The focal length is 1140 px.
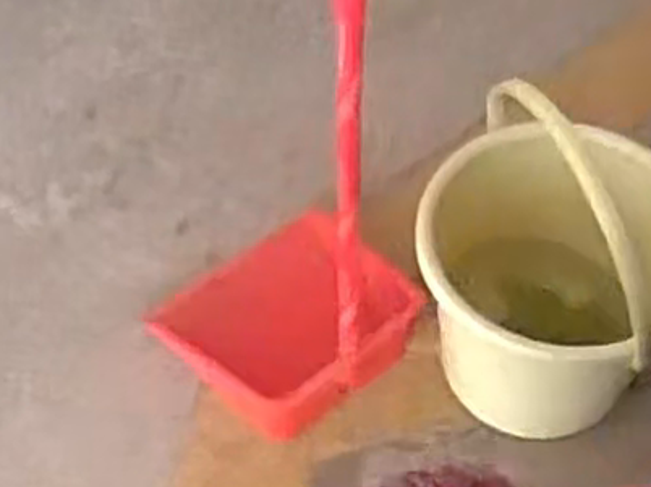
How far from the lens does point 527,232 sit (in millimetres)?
1330

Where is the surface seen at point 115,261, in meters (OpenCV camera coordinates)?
(-0.275, 0.023, 1.502)

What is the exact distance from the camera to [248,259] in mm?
1458

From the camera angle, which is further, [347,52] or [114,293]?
[114,293]

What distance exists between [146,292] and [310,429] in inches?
11.79

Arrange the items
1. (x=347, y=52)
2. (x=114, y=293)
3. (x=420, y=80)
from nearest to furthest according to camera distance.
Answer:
1. (x=347, y=52)
2. (x=114, y=293)
3. (x=420, y=80)

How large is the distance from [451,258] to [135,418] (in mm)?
441

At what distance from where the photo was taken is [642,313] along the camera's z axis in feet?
3.682

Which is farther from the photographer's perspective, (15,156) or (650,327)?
(15,156)

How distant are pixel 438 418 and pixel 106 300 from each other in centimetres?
45.5

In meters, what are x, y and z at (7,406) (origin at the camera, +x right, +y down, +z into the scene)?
(-0.389, 0.200, 1.397)

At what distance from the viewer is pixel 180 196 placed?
1550mm

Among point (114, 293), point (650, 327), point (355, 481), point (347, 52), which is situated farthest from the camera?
point (114, 293)

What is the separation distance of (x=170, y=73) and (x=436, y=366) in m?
0.620

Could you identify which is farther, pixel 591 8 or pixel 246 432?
pixel 591 8

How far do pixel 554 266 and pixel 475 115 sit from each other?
0.419 metres

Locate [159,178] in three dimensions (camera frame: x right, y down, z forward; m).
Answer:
(-0.225, -0.088, 1.548)

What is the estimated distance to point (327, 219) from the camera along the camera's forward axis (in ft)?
4.892

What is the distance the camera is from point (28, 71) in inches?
63.22

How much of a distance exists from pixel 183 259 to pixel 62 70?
35.1 cm

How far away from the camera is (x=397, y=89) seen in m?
1.637

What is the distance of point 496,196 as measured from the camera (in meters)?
1.296

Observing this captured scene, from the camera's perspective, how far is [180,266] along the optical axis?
1.523 m
